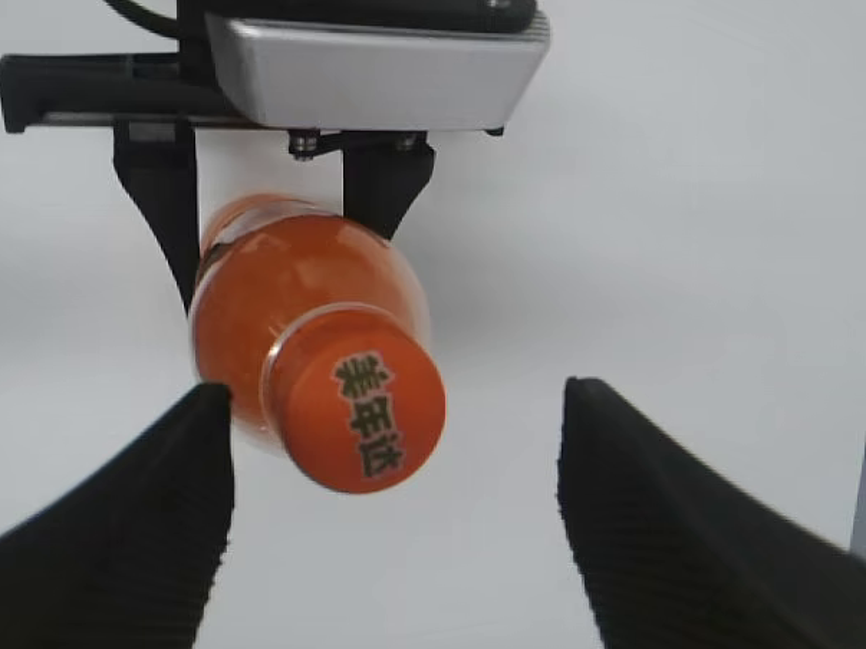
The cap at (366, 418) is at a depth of 12 cm.
